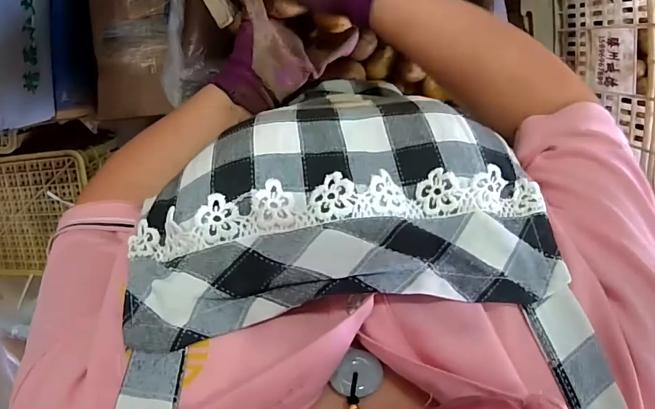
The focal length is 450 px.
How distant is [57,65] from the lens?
2.681ft

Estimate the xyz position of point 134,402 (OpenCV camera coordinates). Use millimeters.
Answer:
(-81, 90, 170)

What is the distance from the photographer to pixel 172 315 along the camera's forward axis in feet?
0.638

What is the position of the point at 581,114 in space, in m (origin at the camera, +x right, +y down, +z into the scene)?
(0.184, -0.057, 0.281)

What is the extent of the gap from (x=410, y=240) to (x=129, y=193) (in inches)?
9.12

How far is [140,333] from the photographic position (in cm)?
18.8

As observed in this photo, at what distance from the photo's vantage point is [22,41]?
0.660 metres

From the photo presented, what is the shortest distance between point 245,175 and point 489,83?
19.1 cm

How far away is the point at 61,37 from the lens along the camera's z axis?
2.608 feet

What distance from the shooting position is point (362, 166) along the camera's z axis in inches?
9.49

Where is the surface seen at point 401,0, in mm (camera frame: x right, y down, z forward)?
(60, -155, 319)

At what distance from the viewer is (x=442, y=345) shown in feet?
0.577

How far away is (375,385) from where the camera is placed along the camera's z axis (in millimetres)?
179

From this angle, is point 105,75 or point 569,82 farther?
point 105,75

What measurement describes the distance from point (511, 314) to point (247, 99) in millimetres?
294

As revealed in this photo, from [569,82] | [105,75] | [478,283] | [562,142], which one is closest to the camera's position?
[478,283]

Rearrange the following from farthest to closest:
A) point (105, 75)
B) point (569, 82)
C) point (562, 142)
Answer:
point (105, 75), point (569, 82), point (562, 142)

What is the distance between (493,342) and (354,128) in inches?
5.67

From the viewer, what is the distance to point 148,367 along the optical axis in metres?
0.180

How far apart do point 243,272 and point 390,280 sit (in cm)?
6.5

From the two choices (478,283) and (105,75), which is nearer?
(478,283)

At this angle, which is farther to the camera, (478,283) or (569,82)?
(569,82)

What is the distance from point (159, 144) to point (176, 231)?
0.169 metres
